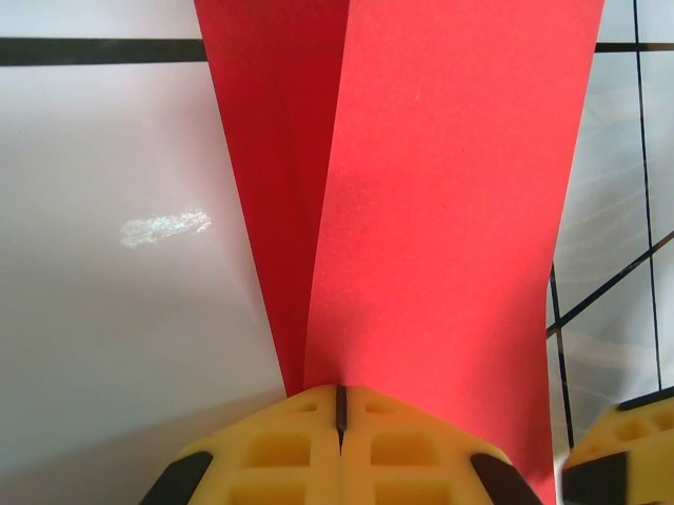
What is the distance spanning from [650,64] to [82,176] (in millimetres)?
253

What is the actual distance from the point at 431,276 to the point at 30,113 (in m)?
0.09

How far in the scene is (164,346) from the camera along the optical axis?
0.243 ft

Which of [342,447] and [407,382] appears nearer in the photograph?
[342,447]

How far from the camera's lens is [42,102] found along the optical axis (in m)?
0.06

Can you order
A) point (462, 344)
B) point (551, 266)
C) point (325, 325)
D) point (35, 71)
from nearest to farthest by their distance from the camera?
point (35, 71)
point (325, 325)
point (462, 344)
point (551, 266)

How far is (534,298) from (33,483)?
0.14 meters

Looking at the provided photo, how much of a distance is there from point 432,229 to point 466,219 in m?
0.01

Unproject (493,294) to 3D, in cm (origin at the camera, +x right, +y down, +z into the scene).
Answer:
(4.9, 1.2, 13.0)

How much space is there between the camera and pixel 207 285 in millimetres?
78

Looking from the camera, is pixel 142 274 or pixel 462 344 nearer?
pixel 142 274

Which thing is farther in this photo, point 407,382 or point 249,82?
point 407,382

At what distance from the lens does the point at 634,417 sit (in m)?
0.14

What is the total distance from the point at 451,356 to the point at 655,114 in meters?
0.19

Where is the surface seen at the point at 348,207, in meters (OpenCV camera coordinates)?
(0.003, -0.011, 0.093)

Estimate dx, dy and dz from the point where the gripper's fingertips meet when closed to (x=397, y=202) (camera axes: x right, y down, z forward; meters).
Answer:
(0.014, -0.047, 0.009)

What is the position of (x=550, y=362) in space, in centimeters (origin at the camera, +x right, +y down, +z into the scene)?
(8.1, 4.0, 15.5)

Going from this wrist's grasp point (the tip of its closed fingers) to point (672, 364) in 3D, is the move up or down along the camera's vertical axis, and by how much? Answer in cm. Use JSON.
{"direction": "down", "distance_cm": 2.9}

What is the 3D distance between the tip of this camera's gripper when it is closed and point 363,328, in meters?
0.02

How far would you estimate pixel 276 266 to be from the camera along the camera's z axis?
0.09 m

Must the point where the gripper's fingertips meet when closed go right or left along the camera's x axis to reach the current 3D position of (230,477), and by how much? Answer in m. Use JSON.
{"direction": "left", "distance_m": 0.016}

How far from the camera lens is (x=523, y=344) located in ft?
0.47

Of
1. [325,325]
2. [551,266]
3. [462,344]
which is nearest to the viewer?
[325,325]

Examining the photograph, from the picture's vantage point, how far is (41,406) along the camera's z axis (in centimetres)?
6.4

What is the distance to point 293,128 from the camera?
85 mm

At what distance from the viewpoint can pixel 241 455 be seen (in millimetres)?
65
